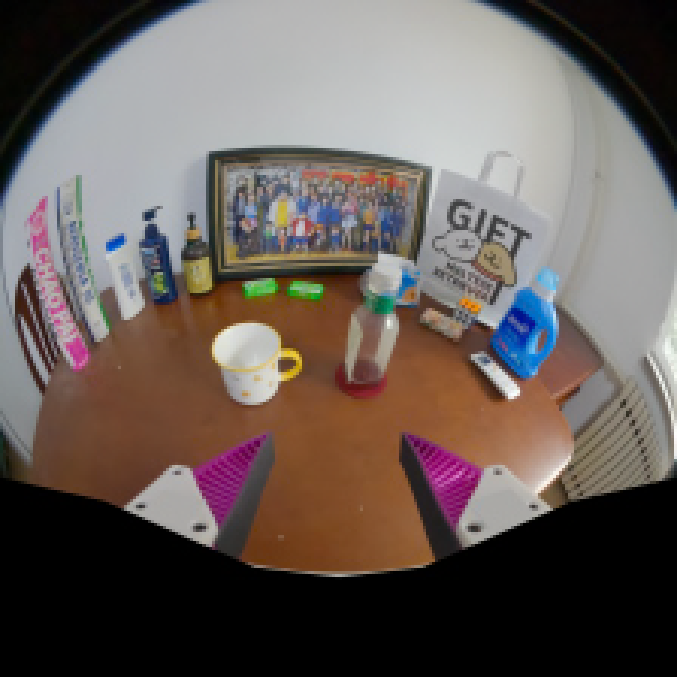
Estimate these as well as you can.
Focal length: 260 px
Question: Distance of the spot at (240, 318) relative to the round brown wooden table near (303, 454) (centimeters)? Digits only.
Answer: 32.5

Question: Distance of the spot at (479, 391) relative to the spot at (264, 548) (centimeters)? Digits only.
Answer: 44.8

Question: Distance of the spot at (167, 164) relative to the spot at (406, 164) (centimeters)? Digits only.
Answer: 64.5

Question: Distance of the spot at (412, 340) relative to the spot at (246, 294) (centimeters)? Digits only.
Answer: 38.8

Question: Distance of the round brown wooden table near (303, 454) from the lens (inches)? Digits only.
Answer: 13.0

